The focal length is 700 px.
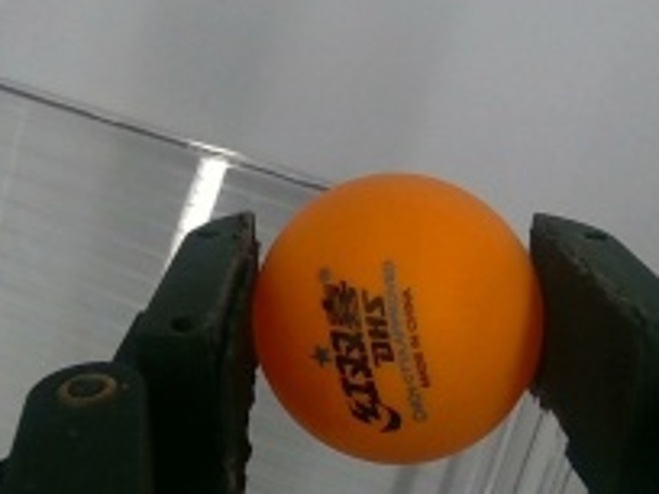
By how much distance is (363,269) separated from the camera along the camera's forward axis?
7.6 cm

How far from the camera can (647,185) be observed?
9.03 inches

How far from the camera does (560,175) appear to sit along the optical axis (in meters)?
0.235

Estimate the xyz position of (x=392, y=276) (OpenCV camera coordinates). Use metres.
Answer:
(0.007, 0.003, 0.076)

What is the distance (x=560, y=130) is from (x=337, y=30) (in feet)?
0.279

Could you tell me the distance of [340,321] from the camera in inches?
3.00

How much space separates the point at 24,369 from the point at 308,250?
23.6cm

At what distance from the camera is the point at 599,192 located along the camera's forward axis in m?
0.233

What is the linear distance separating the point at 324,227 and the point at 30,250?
0.225 metres

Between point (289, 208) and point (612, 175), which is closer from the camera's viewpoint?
point (612, 175)

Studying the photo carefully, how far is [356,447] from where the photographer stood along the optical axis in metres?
0.079

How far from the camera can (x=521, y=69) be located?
0.773ft

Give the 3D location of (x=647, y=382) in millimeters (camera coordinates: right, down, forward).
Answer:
(30, 13, 66)

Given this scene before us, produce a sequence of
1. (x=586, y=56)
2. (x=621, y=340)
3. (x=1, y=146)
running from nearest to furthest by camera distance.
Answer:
(x=621, y=340)
(x=586, y=56)
(x=1, y=146)

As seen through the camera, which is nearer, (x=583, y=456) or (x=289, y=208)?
(x=583, y=456)

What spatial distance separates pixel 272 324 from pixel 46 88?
22.9 cm

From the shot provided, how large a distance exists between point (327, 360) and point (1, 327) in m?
0.242

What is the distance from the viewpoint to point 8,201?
10.83 inches

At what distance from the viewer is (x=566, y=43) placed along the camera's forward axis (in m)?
0.232

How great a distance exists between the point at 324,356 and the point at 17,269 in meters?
0.234

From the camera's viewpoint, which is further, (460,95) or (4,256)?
(4,256)

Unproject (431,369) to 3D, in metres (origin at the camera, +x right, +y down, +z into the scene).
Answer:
(0.011, 0.013, 0.075)

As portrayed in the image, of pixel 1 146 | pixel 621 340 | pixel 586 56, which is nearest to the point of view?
pixel 621 340
